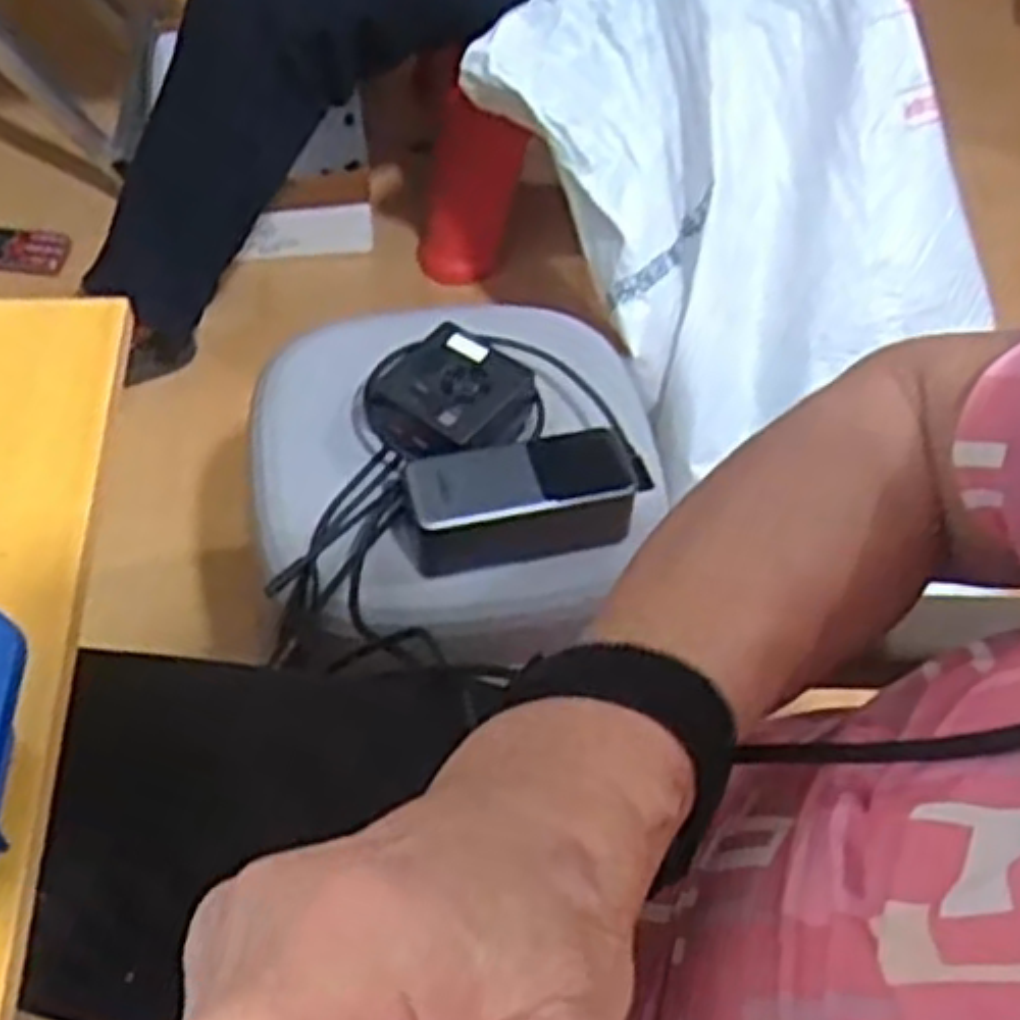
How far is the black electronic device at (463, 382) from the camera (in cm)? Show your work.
Edges: (362, 392), (539, 393)
True size ≈ 11.2 cm
Size in pixels = √((539 − 362)² + (393 − 392)²) = 177 px
Focal length ≈ 1210 px
Distance = focal length × true size / size in pixels = 1210 × 11.2 / 177 = 76.6 cm
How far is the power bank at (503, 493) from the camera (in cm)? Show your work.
Edges: (394, 526), (639, 481)
True size ≈ 14.6 cm
Size in pixels = √((639 − 394)² + (526 − 481)²) = 249 px
Distance = focal length × true size / size in pixels = 1210 × 14.6 / 249 = 70.9 cm
